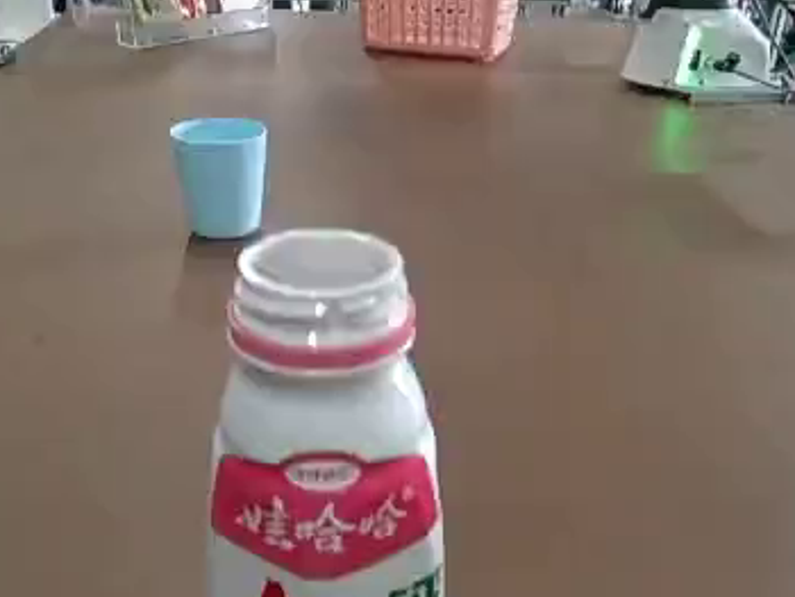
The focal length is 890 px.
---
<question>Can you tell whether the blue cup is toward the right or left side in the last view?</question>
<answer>left</answer>
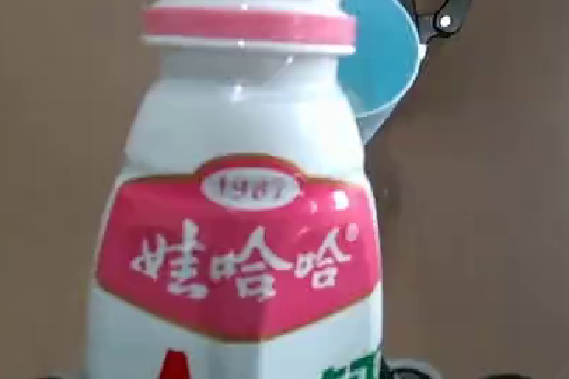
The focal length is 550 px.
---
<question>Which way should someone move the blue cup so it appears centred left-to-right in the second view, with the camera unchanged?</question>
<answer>left</answer>
